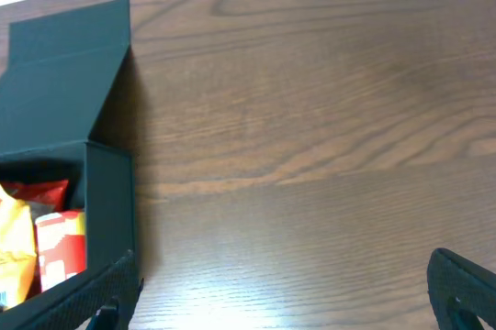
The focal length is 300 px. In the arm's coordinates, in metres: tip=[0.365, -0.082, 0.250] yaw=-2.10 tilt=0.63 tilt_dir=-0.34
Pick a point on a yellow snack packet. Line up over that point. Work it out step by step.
Yellow snack packet: at (11, 238)
Spot straight below the gripper: (310, 236)
Offset right in the picture ~ -0.328 m
Offset up in the picture ~ -0.004 m
Picture right, in the arm's axes = (cos(yaw), sin(yaw)) = (cos(-2.10), sin(-2.10)) = (-0.505, -0.863)
Picture up, in the arm's axes = (-sin(yaw), cos(yaw)) = (0.863, -0.505)
Move = offset right * picture right + offset up * picture up = -0.328 * (-0.505, -0.863) + (-0.004) * (0.863, -0.505) = (0.162, 0.285) m
Goal = tip + move = (0.365, -0.082) + (0.162, 0.285) = (0.527, 0.203) m
Length of the move = sqrt(0.162**2 + 0.285**2) = 0.328 m
Lined up before moving (within 0.02 m)? 0.328 >= 0.02, so no
